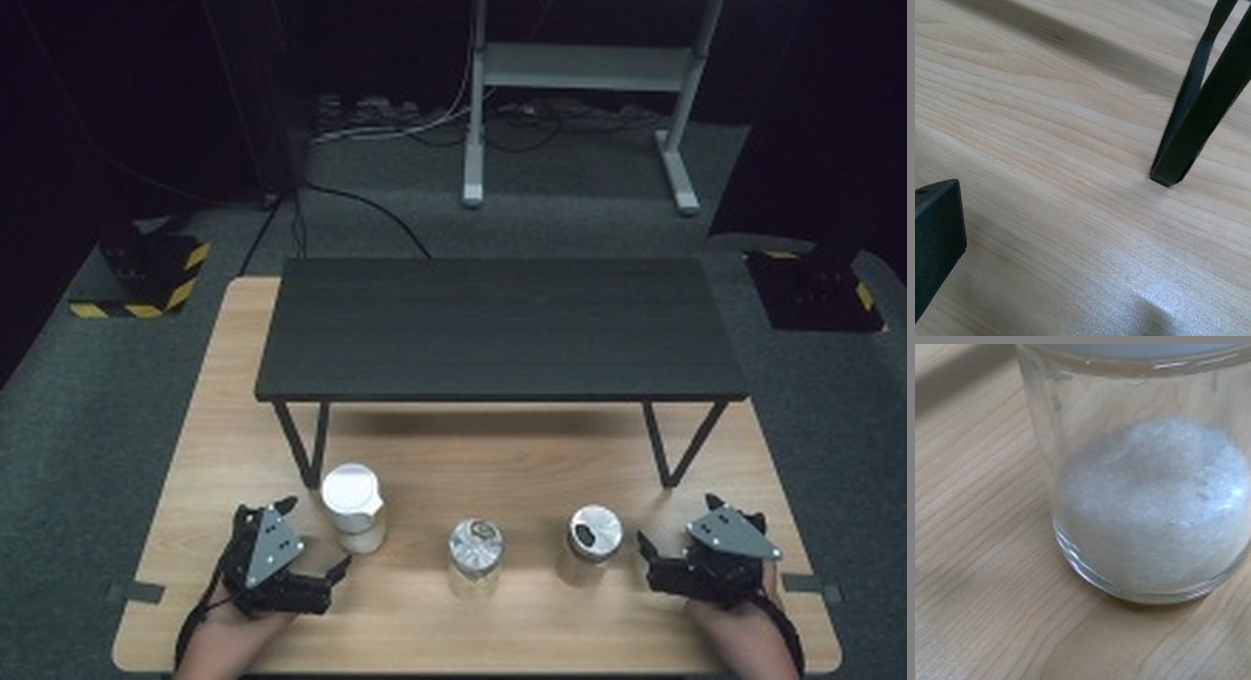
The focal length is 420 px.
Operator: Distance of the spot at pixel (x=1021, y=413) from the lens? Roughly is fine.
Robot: 205 millimeters.
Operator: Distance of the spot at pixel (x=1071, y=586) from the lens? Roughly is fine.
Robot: 137 millimeters.
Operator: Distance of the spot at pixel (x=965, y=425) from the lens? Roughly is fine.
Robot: 202 millimeters.
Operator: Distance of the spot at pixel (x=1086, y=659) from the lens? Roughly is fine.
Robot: 120 millimeters.
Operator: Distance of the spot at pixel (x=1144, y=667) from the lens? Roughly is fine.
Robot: 118 millimeters.
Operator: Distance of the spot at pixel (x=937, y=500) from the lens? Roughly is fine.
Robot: 169 millimeters.
